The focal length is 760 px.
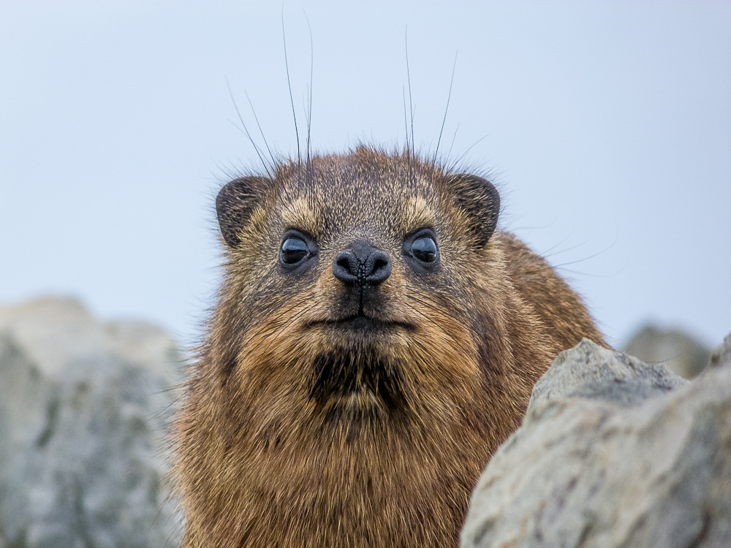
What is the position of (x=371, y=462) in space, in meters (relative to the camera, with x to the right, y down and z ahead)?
(0.04, 1.13, 4.58)

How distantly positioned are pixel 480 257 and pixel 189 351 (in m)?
2.41

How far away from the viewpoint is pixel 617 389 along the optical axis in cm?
286

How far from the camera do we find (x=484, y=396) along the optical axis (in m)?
4.86

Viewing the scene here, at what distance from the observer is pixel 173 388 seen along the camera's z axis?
6648mm

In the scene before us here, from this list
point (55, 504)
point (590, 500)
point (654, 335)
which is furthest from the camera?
point (654, 335)

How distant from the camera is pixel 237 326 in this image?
5090 mm

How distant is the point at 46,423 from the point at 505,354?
802 cm

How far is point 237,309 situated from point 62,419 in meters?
6.76

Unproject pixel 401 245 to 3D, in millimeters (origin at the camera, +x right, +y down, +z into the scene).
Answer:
(235, -187, 4961)

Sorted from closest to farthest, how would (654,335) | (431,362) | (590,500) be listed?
1. (590,500)
2. (431,362)
3. (654,335)

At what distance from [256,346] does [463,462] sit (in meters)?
1.48

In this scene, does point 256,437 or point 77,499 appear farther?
point 77,499

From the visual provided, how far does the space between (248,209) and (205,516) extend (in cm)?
226

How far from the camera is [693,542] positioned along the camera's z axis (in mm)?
1989

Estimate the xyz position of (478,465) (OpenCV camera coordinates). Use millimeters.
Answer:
(714, 1208, 4828)

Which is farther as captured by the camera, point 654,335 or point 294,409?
point 654,335

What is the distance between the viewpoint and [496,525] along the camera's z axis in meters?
2.61

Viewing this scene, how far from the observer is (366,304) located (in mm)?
4230

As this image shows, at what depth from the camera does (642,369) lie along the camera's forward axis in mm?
3100

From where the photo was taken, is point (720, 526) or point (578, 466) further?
point (578, 466)

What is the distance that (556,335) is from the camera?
6262 millimetres

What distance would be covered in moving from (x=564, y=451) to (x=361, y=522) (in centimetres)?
247
